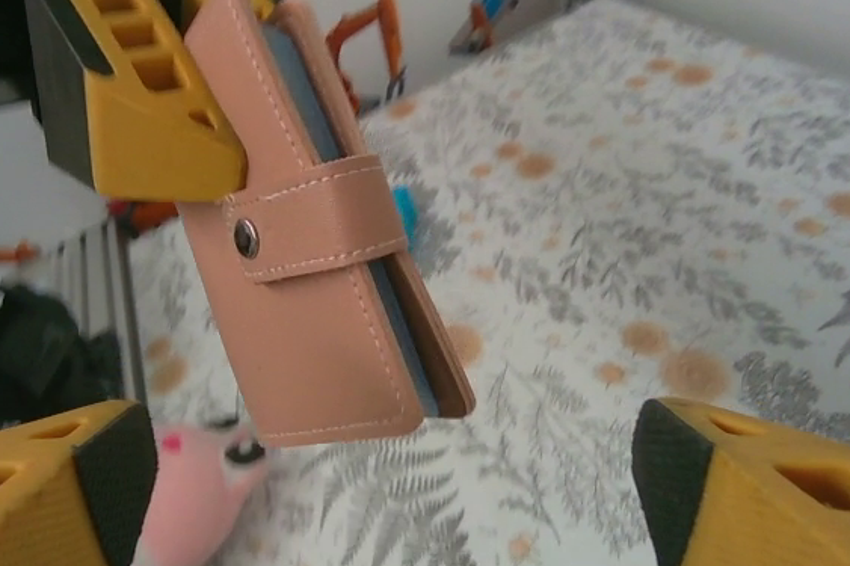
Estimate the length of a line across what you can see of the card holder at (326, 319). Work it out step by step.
Actual size ≈ 10.5 cm
Edges: (202, 7), (374, 436)
Size in the image = √((374 − 202)² + (436 − 7)²) = 462 px
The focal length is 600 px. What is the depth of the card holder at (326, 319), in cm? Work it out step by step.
Depth = focal length × actual size ÷ size in the image = 600 × 10.5 ÷ 462 = 13.6 cm
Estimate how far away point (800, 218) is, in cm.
46.5
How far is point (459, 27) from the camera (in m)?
0.848
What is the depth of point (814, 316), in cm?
40.6
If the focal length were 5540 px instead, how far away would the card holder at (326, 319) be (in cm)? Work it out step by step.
Depth = focal length × actual size ÷ size in the image = 5540 × 10.5 ÷ 462 = 125.9 cm
